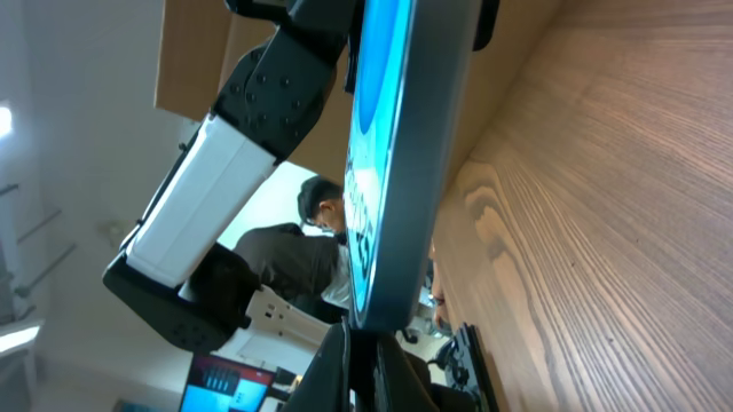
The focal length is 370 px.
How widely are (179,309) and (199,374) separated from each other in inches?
59.82

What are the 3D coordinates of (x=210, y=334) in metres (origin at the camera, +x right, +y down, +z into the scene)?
(-0.141, 0.120, 0.340)

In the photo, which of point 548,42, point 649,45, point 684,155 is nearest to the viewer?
point 684,155

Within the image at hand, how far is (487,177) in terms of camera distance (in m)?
0.739

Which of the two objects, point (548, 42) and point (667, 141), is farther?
point (548, 42)

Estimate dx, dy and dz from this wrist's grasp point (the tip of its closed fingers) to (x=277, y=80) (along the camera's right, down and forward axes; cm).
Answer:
(-5.0, -10.7, 12.2)

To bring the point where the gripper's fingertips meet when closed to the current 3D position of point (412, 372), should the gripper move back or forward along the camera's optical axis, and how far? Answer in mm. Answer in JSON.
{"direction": "back", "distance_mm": 27}

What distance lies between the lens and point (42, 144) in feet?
8.747

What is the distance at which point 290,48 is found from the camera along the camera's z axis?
208 millimetres

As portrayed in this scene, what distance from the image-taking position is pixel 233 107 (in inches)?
9.05

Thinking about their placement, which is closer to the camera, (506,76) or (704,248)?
(704,248)

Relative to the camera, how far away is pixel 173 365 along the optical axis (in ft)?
11.946

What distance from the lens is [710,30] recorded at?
0.388m

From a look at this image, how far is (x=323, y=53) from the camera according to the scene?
0.706ft

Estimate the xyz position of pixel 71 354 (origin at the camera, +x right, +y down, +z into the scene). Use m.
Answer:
(-2.728, 1.399, 3.441)

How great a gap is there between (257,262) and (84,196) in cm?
176.9

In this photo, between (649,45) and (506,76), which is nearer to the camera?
(649,45)

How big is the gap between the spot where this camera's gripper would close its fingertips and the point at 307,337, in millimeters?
332

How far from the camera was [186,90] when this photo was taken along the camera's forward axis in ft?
2.596

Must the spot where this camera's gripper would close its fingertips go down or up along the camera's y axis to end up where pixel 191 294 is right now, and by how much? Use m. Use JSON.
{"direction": "down", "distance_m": 0.046}

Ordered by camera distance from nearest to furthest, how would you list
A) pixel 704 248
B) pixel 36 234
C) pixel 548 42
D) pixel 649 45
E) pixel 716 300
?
pixel 716 300 < pixel 704 248 < pixel 649 45 < pixel 548 42 < pixel 36 234

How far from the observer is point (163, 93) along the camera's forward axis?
79.3 centimetres

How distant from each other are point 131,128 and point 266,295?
2.873m

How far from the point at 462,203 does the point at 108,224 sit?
3153 millimetres

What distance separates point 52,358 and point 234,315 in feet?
14.264

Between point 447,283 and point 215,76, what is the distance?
0.638m

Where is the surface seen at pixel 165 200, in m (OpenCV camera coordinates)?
(-0.148, -0.003, 0.277)
